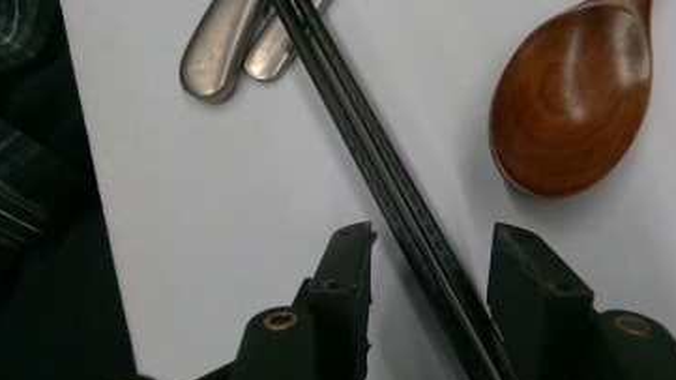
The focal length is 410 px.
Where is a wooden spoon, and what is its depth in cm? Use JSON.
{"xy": [572, 96], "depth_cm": 11.3}
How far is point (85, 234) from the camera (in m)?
0.195
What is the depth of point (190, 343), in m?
0.117
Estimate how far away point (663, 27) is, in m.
0.133
